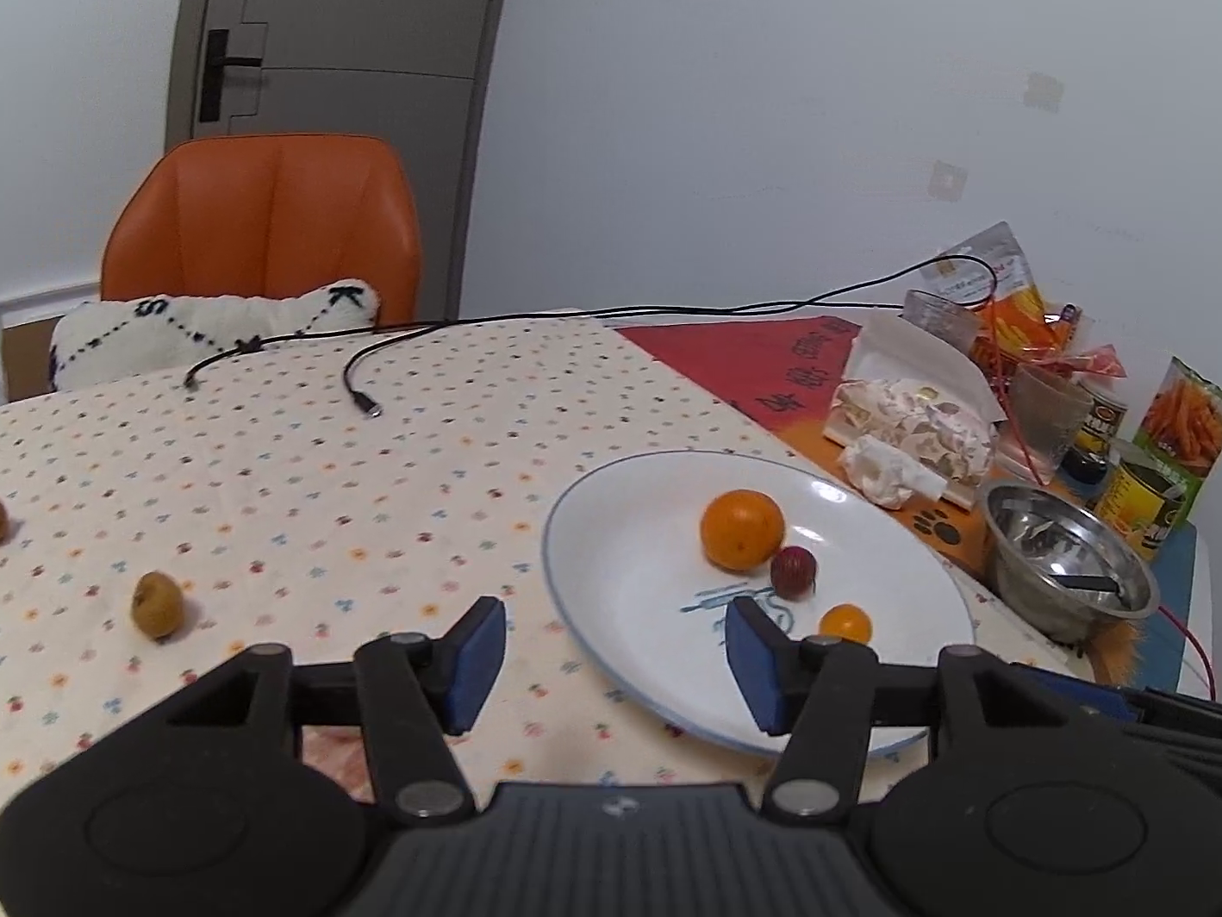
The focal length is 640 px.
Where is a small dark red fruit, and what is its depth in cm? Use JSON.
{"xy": [794, 570], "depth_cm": 31.0}
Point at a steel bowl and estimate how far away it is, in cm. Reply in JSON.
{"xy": [1063, 556], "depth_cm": 37.4}
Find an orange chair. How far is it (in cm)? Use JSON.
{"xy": [264, 228], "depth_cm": 78.5}
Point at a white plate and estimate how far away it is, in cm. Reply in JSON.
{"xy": [626, 573], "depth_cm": 31.1}
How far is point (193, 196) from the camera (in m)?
0.710
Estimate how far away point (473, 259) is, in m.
1.813
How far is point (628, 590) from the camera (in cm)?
30.3
